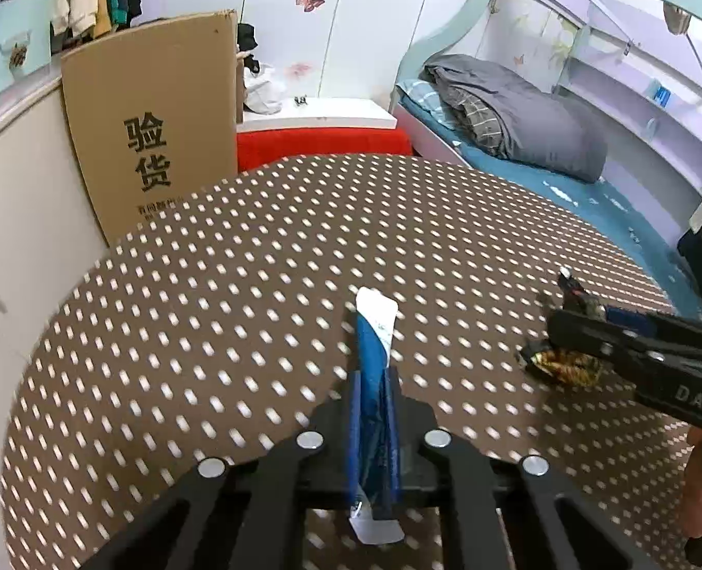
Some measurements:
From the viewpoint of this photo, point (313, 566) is 3.1 inches away.
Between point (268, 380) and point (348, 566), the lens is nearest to point (348, 566).
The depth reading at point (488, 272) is 7.4 inches.
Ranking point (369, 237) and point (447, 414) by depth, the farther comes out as point (369, 237).
